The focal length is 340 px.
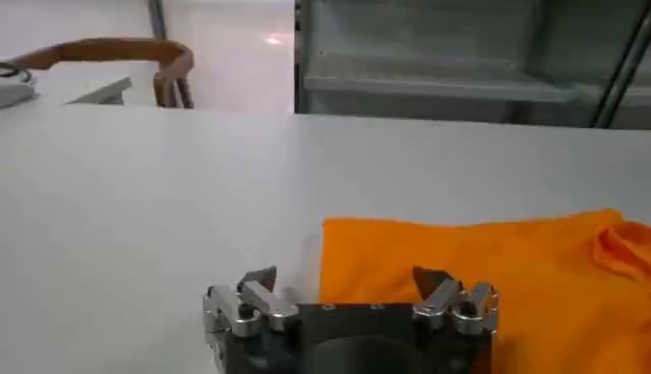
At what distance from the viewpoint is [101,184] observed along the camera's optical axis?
0.341 m

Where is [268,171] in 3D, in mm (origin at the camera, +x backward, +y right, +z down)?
(-386, -67, -23)

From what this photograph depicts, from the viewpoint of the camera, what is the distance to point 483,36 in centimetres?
134.2

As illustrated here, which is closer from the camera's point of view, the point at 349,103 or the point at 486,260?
the point at 486,260

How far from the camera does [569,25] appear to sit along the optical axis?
1154 mm

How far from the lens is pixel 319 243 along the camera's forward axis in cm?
27.9

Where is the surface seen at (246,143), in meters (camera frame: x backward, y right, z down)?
(-0.449, -0.107, -0.063)

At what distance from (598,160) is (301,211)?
1.411ft

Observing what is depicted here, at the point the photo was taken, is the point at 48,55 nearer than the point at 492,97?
No

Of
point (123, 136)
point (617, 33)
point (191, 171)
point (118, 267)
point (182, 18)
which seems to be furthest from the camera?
point (182, 18)

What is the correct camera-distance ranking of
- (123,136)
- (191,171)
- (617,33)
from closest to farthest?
(191,171) → (123,136) → (617,33)

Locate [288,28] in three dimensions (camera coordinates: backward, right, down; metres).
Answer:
(-1.526, -0.174, -0.741)

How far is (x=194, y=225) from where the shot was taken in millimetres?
293

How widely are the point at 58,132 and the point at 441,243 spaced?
504mm

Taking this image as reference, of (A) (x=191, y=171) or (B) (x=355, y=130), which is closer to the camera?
(A) (x=191, y=171)

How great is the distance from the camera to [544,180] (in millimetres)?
401

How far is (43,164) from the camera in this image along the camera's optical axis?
0.372 meters

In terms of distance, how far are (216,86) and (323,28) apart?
65.3 cm

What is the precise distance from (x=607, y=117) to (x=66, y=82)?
143.7cm

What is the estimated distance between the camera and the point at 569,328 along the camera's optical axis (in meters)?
0.212

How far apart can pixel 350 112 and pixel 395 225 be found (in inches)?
48.45

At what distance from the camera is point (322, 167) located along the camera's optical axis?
40.1cm

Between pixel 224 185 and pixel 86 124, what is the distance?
28.5cm
